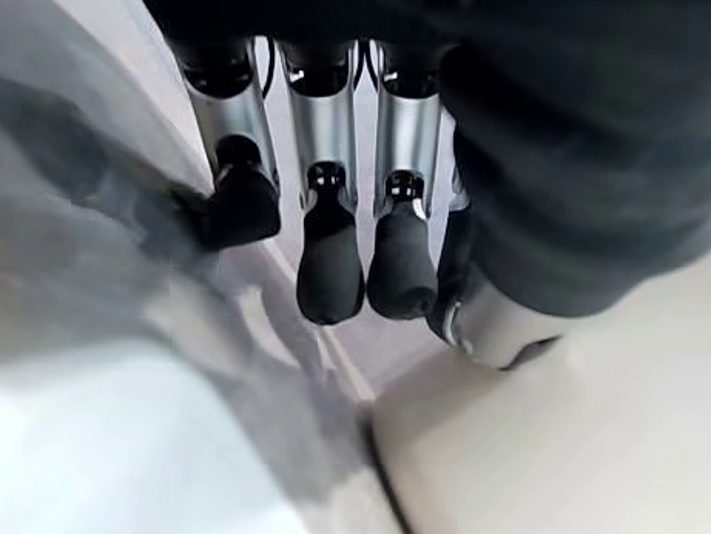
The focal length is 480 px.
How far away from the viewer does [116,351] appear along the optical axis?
7.8cm

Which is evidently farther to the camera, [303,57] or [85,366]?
[303,57]

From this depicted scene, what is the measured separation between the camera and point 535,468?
147 millimetres

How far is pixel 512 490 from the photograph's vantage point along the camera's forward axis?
146 mm

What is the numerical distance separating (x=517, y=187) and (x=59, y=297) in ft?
0.23

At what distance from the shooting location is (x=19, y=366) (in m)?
0.06

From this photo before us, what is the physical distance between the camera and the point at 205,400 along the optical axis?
0.302 feet

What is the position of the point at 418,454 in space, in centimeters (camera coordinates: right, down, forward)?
(2.0, 5.9, 15.2)

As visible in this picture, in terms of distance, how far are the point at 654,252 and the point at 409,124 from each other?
6.5 centimetres

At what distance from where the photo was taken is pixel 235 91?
0.12m

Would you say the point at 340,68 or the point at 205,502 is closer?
the point at 205,502

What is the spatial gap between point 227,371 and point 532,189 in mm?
73

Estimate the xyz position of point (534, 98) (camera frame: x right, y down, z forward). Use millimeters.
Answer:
(23, -22, 61)

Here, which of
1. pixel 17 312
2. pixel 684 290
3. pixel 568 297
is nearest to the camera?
pixel 17 312

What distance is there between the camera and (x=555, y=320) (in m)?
0.10

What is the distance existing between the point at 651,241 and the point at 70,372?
8.8 centimetres

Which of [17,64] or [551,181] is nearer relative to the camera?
[551,181]

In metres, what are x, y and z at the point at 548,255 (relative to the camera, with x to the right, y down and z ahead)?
(0.034, -0.002, 0.084)

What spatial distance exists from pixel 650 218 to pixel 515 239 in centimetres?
2.0

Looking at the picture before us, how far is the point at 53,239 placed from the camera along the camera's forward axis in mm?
77

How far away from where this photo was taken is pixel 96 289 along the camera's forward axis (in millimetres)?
81

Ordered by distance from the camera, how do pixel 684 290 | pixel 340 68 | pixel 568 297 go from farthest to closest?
1. pixel 684 290
2. pixel 340 68
3. pixel 568 297
